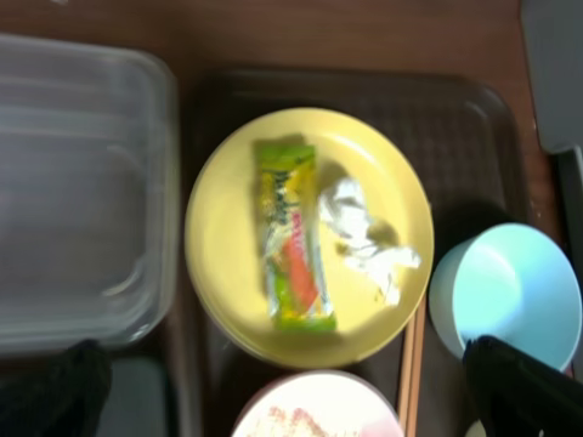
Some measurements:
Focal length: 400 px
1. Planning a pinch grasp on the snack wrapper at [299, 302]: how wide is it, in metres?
0.039m wide.
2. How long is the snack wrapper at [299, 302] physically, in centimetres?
Roughly 13.7cm.
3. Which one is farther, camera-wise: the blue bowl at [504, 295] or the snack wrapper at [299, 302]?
The blue bowl sits farther back.
